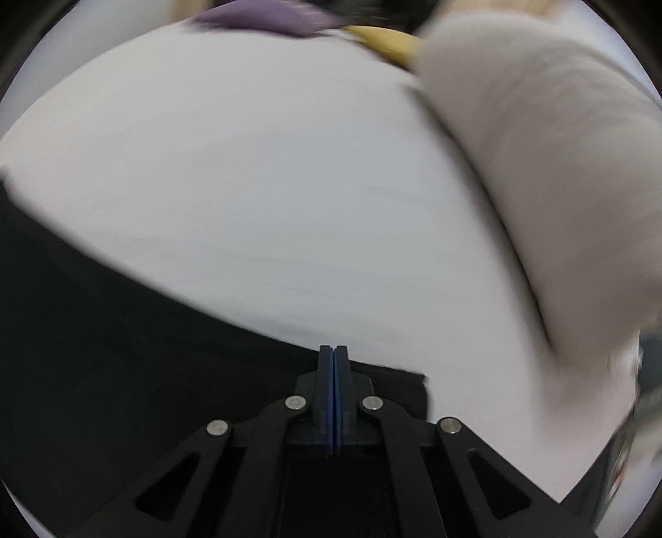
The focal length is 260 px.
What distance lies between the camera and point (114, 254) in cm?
13.8

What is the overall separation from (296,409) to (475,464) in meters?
0.06

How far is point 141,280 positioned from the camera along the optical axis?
13.9 centimetres

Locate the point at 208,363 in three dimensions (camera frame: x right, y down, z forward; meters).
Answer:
(-0.071, 0.046, 0.133)

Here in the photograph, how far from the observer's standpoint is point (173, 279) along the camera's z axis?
0.15 metres

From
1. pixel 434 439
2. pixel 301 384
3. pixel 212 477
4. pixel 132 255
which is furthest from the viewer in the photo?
pixel 132 255

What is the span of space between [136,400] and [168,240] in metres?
0.11

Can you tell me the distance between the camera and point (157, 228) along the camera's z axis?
157 millimetres

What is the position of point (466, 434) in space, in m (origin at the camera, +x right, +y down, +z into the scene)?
(0.043, 0.047, 0.062)

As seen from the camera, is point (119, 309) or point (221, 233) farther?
point (221, 233)

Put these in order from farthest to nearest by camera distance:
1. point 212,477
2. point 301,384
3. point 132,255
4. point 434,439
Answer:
point 132,255 → point 301,384 → point 434,439 → point 212,477

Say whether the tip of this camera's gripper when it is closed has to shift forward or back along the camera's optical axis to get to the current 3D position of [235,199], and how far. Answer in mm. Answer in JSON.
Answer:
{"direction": "forward", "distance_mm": 59}

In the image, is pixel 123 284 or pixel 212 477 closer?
pixel 212 477

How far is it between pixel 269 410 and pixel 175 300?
0.354ft

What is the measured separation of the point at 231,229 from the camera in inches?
6.91

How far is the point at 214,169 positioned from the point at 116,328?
155 millimetres

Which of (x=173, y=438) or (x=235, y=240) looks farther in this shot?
(x=235, y=240)

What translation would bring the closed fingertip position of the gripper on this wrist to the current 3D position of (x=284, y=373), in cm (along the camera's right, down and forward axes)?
(-2.8, 1.6, 1.4)

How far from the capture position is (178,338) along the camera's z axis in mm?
133

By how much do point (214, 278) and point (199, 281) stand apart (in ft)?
0.04

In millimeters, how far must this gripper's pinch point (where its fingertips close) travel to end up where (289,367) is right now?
33

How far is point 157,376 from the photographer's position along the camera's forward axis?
0.12 metres

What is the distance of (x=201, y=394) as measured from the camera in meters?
0.12

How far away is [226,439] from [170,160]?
0.24 metres

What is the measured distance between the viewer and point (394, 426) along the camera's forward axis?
0.07 meters

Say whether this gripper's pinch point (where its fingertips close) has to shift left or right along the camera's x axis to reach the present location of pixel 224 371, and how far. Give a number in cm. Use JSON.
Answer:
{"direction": "left", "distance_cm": 6.3}

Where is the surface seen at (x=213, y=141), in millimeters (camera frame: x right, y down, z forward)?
(-118, -147, 209)
